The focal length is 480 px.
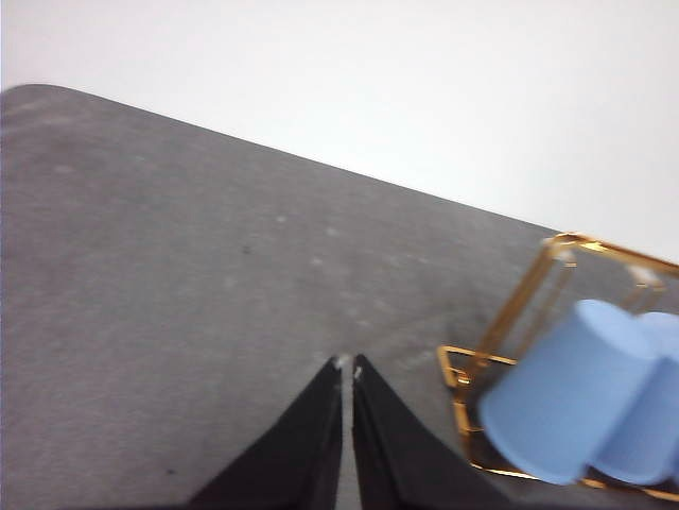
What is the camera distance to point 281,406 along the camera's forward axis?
14.35 inches

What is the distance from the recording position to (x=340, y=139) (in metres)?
0.741

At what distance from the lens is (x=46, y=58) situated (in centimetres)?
66.4

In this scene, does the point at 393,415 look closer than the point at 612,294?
Yes

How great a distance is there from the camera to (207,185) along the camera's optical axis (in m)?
0.593

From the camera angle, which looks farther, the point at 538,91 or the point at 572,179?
the point at 572,179

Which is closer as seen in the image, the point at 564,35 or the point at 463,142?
the point at 564,35

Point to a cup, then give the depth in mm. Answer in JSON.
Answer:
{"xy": [569, 389], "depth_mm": 309}

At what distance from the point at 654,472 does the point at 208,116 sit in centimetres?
67.0

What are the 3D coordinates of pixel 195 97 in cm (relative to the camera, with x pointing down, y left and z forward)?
(-22.9, 21.9, 69.9)

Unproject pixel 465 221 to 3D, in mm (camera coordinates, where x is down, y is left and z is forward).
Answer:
(-53, -184, 752)

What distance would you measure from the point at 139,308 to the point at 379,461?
1.194 ft

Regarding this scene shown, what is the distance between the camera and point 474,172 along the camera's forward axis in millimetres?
778

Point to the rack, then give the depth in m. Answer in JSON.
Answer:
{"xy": [523, 302], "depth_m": 0.368}

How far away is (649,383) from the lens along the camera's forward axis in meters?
0.326

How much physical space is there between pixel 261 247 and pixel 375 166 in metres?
0.309

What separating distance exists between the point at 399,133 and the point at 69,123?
1.471 feet

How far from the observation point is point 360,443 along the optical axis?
10.6cm

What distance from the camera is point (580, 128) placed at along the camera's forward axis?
29.09 inches
